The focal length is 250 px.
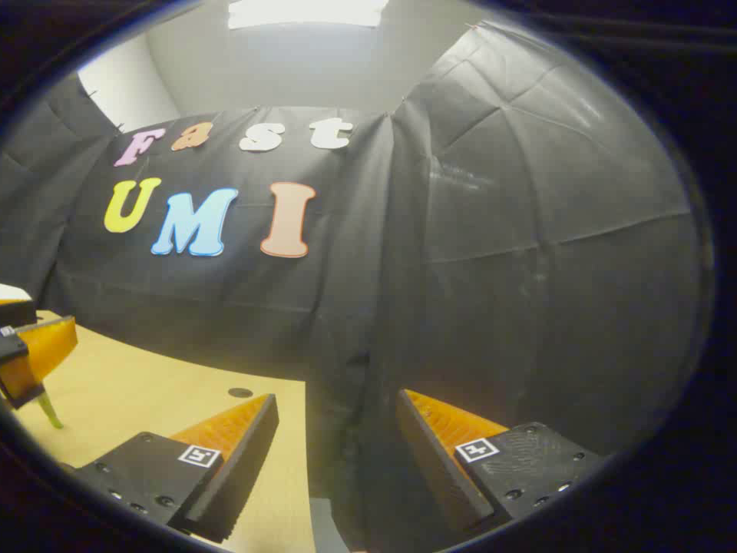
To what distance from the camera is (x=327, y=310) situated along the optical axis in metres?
0.775

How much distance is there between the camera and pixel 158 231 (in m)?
0.685

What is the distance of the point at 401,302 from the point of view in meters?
0.681

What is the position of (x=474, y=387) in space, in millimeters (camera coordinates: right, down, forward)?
(206, 228, 384)

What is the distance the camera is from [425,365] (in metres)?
0.514

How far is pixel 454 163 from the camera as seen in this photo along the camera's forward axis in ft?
1.849

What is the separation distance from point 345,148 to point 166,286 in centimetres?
96.2

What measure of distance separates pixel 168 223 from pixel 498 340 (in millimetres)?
1122

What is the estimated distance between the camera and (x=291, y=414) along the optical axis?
0.377 metres

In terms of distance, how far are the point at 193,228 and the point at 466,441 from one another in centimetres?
99.0

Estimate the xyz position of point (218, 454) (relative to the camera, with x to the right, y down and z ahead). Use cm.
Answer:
(-5.4, 7.8, 5.6)

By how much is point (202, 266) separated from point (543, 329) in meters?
0.944

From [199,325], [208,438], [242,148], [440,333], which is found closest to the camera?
[208,438]

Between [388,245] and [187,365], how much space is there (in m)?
0.731

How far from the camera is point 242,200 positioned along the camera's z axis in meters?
0.790

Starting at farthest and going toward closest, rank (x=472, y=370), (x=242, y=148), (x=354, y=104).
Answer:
(x=354, y=104)
(x=242, y=148)
(x=472, y=370)

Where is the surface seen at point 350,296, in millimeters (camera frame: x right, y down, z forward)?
(-58, 72, 788)

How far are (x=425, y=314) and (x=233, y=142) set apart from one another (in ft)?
3.714

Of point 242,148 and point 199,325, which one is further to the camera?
point 242,148

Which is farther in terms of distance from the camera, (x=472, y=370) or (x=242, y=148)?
(x=242, y=148)

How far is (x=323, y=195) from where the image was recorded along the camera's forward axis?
86.7 cm

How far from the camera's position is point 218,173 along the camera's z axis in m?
0.796
